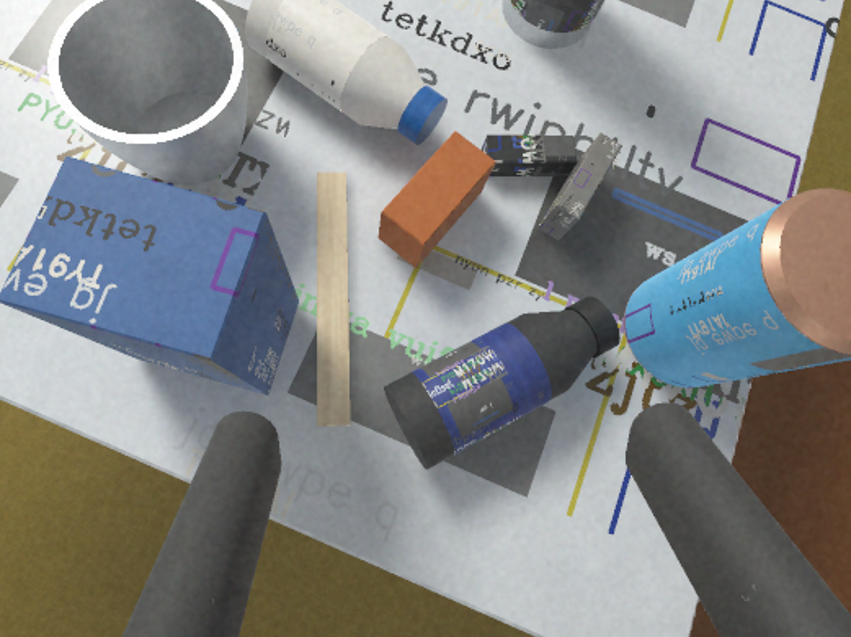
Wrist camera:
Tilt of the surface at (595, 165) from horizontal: 1 deg
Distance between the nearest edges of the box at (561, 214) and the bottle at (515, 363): 4.0 cm
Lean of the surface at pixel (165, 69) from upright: 15 deg
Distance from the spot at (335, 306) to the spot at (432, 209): 7.4 cm
